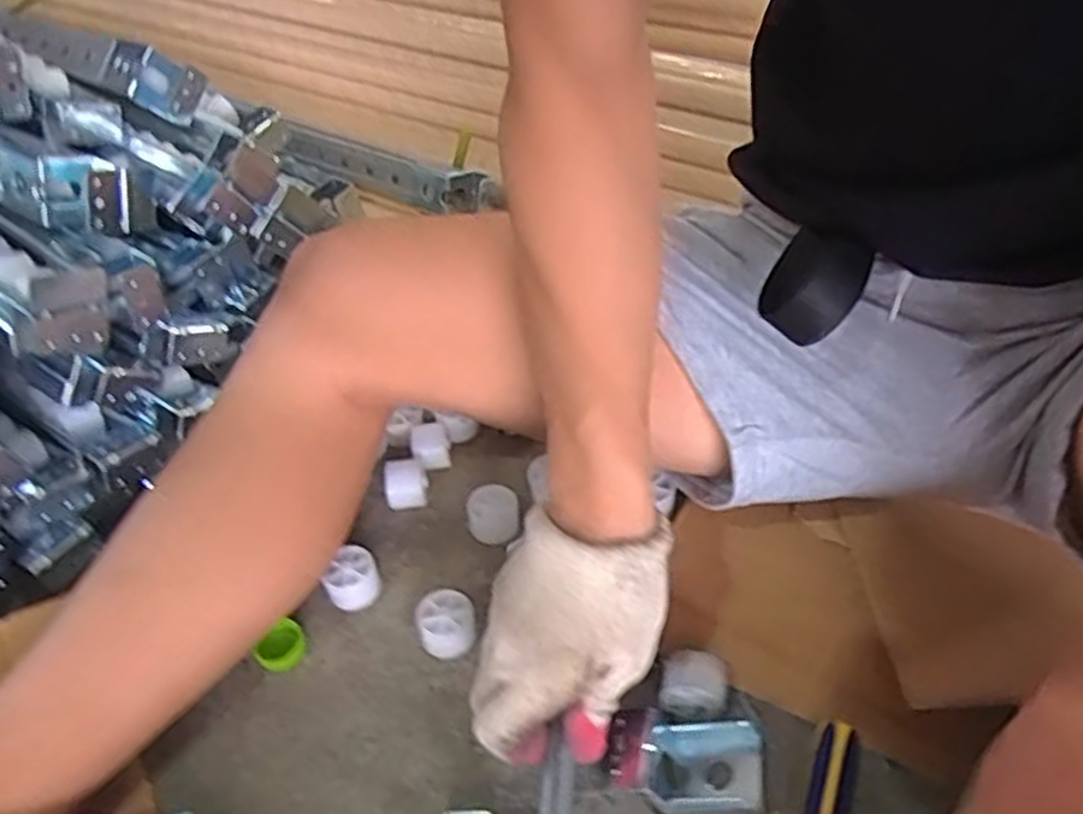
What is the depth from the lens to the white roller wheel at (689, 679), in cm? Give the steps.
Opposite edges: (660, 685), (728, 685)
Actual size across the view ≈ 4.0 cm
Apparent size = 728 − 660 = 68 px
Focal length ≈ 810 px
Distance from the camera = focal length × actual size ÷ apparent size = 810 × 4.0 ÷ 68 = 47.6 cm
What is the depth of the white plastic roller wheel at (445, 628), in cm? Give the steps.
Opposite edges: (445, 588), (445, 660)
Actual size across the view ≈ 4.6 cm
Apparent size = 660 − 588 = 72 px
Distance from the camera = focal length × actual size ÷ apparent size = 810 × 4.6 ÷ 72 = 51.7 cm
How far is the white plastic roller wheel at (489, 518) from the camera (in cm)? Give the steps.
Opposite edges: (492, 483), (492, 546)
Actual size across the view ≈ 4.4 cm
Apparent size = 546 − 483 = 63 px
Distance from the camera = focal length × actual size ÷ apparent size = 810 × 4.4 ÷ 63 = 56.6 cm
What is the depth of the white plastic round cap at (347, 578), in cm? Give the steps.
Opposite edges: (351, 543), (351, 612)
Actual size across the view ≈ 4.6 cm
Apparent size = 612 − 543 = 69 px
Distance from the camera = focal length × actual size ÷ apparent size = 810 × 4.6 ÷ 69 = 54.0 cm
